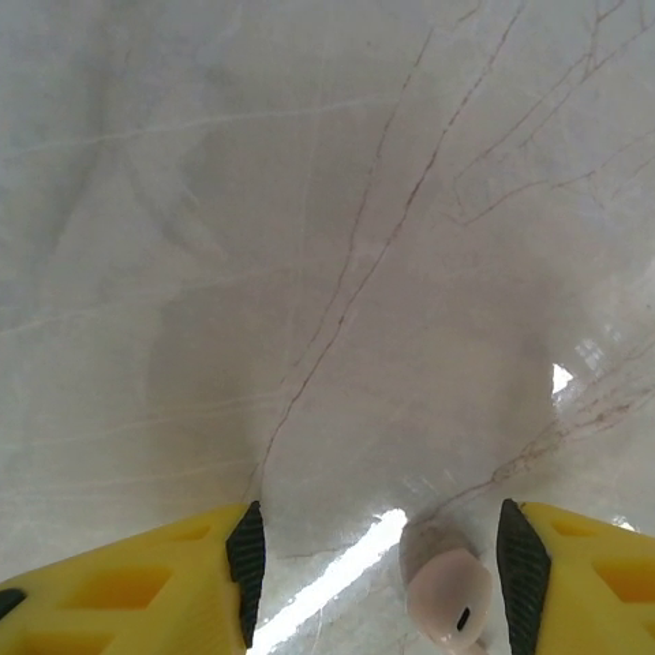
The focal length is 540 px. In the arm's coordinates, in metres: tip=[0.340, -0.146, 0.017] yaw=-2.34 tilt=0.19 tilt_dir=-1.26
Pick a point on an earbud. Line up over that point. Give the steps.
Earbud: at (449, 592)
Where the gripper would land: (376, 509)
Gap right in the image ≈ 0.013 m
Gap up in the image ≈ -0.013 m
Image right, in the arm's axes = (cos(yaw), sin(yaw)) = (cos(-2.34), sin(-2.34)) = (-0.696, -0.718)
Image up, in the arm's axes = (-sin(yaw), cos(yaw)) = (0.718, -0.696)
Move = gap right × image right + gap up × image up = 0.013 × (-0.696, -0.718) + (-0.013) × (0.718, -0.696) = (-0.018, 0.000) m
Target = tip + move = (0.340, -0.146) + (-0.018, 0.000) = (0.322, -0.146) m
Length of the move = √((-0.018)² + 0.000²) = 0.018 m
Lined up already (within 0.02 m)? 0.018 < 0.02, so yes
